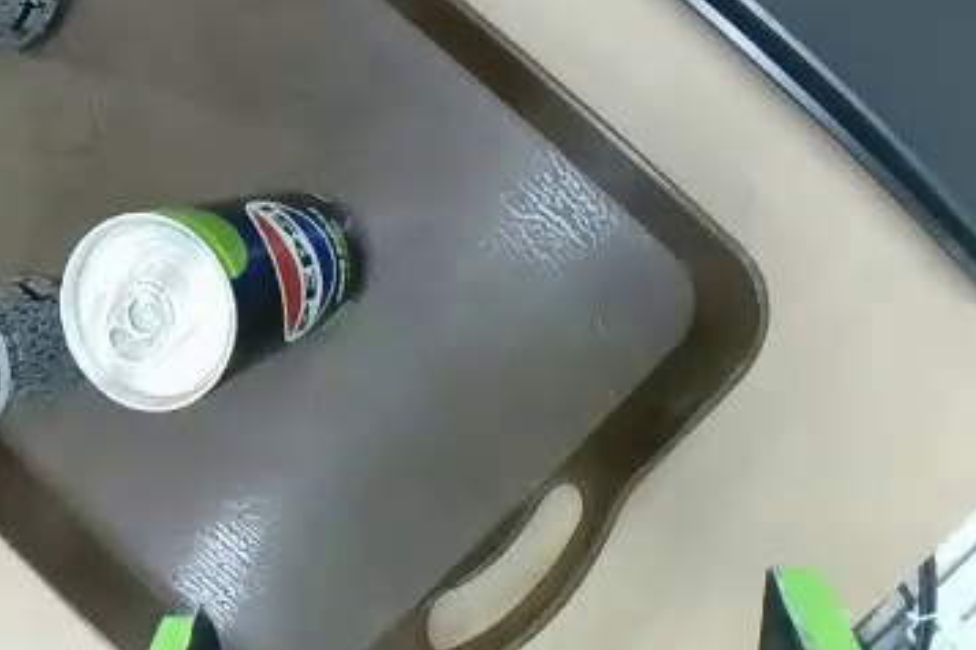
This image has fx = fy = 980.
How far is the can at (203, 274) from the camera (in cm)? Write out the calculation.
True size ≈ 4.6 cm
Edge pixels: (170, 208), (248, 364)
Size in pixels = sqrt((248 - 170)^2 + (364 - 208)^2) = 174 px
Depth = focal length * true size / size in pixels = 980 * 4.6 / 174 = 25.9 cm
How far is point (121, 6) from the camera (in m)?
0.35
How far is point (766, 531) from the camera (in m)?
0.35
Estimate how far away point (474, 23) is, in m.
0.32
